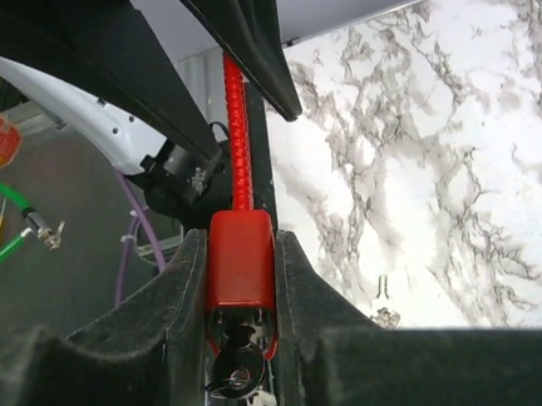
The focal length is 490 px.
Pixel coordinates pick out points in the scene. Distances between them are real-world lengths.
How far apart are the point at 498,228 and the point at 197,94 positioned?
441 millimetres

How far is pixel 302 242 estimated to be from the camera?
20.80 inches

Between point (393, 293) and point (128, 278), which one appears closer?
point (393, 293)

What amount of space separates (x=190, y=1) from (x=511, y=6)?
0.567m

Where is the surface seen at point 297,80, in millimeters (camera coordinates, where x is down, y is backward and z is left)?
(-162, -647, -36)

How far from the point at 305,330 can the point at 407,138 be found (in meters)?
0.498

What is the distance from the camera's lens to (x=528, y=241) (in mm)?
447

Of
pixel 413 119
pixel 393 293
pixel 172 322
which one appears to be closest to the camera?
pixel 172 322

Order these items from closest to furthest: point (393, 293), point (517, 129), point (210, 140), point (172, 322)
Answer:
1. point (172, 322)
2. point (210, 140)
3. point (393, 293)
4. point (517, 129)

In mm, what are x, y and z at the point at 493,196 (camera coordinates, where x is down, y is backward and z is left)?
(-7, -479, -217)

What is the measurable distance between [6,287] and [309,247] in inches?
16.11

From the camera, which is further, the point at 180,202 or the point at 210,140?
the point at 180,202

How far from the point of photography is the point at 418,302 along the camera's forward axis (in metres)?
0.456

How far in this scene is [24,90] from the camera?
407 millimetres

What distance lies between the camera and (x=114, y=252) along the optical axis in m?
0.608

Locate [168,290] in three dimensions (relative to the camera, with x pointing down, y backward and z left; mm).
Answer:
(17, -99, 20)

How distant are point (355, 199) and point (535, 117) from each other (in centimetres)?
20.4

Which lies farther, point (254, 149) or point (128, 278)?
point (254, 149)

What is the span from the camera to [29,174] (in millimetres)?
741

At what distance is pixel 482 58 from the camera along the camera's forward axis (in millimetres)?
562

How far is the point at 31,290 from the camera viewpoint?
627mm

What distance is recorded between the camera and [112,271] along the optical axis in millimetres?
595

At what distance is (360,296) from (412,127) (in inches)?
7.98
